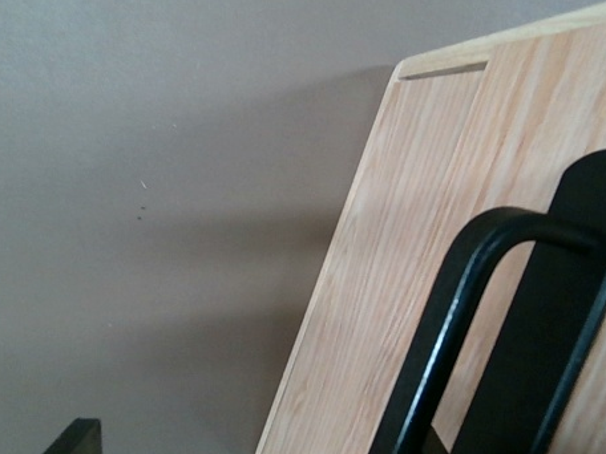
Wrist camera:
distance from camera to the surface at column 510, row 189?
7.6 inches
What's the depth to the surface at column 581, row 343?
5.3 inches
Any idea how far the surface at column 581, row 343 is from the surface at column 166, row 69?
11.5 inches
From the camera, how far is the surface at column 370, row 215?
13.1 inches
need distance the surface at column 510, row 189 to the surface at column 289, row 339
9.8 inches
Tell me how far into the scene the surface at column 289, row 339 sits, measured from the camera.
15.8 inches
